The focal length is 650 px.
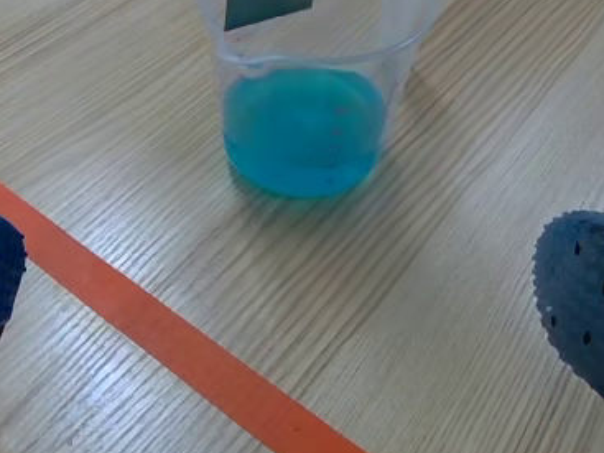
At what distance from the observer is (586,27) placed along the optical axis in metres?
0.39

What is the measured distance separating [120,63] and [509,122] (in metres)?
0.21

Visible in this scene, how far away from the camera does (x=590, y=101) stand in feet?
1.15

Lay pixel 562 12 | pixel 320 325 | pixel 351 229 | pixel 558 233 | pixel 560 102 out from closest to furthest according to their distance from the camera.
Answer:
pixel 558 233, pixel 320 325, pixel 351 229, pixel 560 102, pixel 562 12

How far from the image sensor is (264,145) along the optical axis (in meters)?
0.27

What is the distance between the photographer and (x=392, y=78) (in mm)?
250

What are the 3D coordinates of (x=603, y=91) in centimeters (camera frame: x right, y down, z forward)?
(15.7, -7.1, 35.6)

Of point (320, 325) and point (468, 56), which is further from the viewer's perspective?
point (468, 56)

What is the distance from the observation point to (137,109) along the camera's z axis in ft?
1.08

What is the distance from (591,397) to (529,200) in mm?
95

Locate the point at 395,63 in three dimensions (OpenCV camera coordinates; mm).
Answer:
(34, -60, 242)

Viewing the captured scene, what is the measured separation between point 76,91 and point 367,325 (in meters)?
0.20

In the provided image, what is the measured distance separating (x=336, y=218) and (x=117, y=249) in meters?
0.10

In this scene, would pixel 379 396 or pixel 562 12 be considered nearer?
pixel 379 396

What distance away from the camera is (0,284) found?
9.9 cm

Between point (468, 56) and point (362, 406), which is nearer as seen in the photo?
point (362, 406)

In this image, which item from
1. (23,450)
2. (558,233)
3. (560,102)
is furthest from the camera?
(560,102)

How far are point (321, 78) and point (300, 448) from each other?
0.13 meters

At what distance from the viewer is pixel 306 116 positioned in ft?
0.83

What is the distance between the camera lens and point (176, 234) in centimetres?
27.9

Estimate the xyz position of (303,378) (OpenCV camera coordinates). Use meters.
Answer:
(0.000, 0.055, 0.240)

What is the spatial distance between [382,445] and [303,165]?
11.5cm

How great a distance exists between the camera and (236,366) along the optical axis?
0.24m
